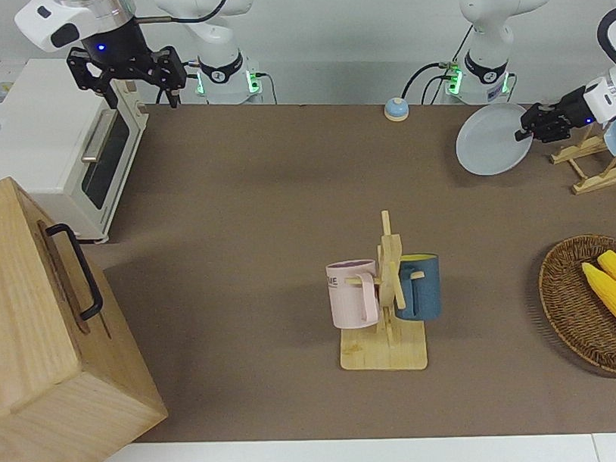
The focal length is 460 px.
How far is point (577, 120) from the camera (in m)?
0.929
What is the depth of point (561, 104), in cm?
94.1
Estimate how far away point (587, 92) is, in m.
0.854
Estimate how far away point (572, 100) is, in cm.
92.5
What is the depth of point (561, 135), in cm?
101.7
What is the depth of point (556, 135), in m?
1.017
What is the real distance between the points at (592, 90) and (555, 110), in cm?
9.9
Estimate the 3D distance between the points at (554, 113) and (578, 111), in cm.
4.7
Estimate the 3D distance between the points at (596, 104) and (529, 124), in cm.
15.3
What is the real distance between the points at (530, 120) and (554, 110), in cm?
4.9
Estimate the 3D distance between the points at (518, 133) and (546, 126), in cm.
6.4
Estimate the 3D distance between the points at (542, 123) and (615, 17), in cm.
23.7
